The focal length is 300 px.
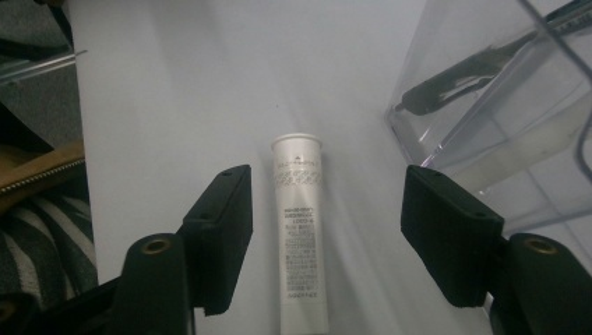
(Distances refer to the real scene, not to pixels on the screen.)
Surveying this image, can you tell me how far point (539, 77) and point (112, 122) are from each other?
0.203 meters

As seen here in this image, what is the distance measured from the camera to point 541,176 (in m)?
0.161

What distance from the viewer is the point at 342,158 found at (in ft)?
0.557

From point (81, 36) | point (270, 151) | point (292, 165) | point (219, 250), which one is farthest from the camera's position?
point (81, 36)

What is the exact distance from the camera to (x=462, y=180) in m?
0.121

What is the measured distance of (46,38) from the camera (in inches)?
38.98

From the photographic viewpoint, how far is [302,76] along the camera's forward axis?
7.50 inches

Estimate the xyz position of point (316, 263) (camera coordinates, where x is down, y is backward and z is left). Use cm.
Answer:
(4.1, -13.0, -0.9)

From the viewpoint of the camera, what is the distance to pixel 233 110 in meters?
0.183

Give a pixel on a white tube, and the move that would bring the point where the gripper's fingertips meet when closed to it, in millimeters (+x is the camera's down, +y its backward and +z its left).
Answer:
(300, 231), offset (19, -22, 6)

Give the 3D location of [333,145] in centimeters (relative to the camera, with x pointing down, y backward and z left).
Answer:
(-1.3, -17.3, -2.2)

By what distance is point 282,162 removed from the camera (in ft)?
0.476

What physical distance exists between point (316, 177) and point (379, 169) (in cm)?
4.3

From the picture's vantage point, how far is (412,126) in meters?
0.157

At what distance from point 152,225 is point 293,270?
8.2cm

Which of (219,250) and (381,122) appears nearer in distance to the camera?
(219,250)

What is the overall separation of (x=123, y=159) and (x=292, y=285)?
0.397 feet

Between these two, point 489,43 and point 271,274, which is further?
point 271,274
